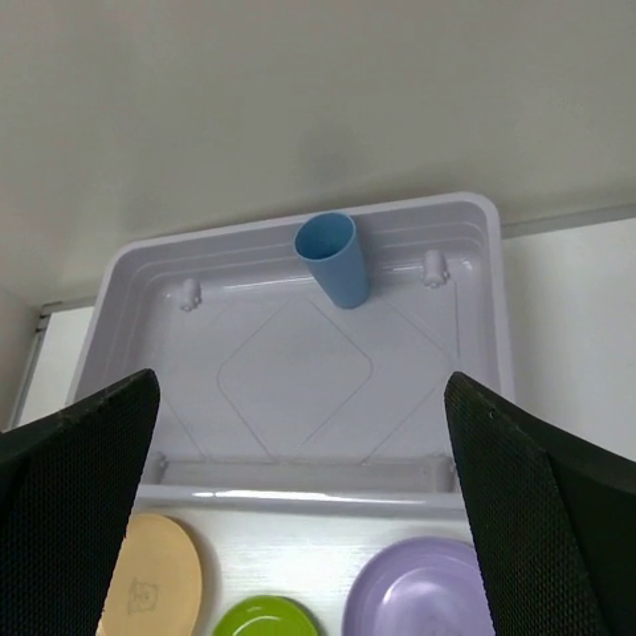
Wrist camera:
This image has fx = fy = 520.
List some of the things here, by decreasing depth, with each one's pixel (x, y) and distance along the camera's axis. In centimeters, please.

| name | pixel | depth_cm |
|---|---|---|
| gray plastic tray | [272, 390] | 75.4 |
| blue cup | [327, 243] | 73.6 |
| purple plate | [428, 586] | 57.6 |

